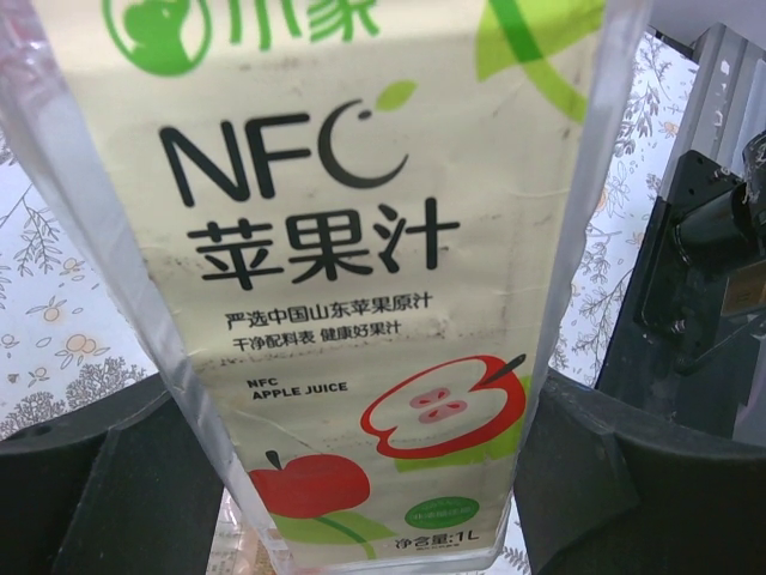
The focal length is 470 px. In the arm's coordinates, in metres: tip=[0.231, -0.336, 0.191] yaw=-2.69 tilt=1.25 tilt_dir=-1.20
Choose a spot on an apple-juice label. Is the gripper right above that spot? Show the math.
Apple-juice label: pixel (341, 173)
Spot straight below the gripper: (369, 348)
Offset right in the picture ~ -0.026 m
Offset up in the picture ~ -0.006 m (measured parallel to the ground, though from here the point appears above the landing spot)
Picture right, in the arm's axes = (cos(yaw), sin(yaw)) = (cos(-2.69), sin(-2.69)) = (-0.900, -0.436)
Picture up, in the arm's axes = (-sin(yaw), cos(yaw)) = (0.436, -0.900)
Move = offset right * picture right + offset up * picture up = -0.026 * (-0.900, -0.436) + (-0.006) * (0.436, -0.900) = (0.021, 0.017) m
Target = tip + move = (0.231, -0.336) + (0.021, 0.017) = (0.252, -0.319) m
Distance to move = sqrt(0.021**2 + 0.017**2) = 0.027 m
Lined up (within 0.02 m)? 0.027 >= 0.02, so no
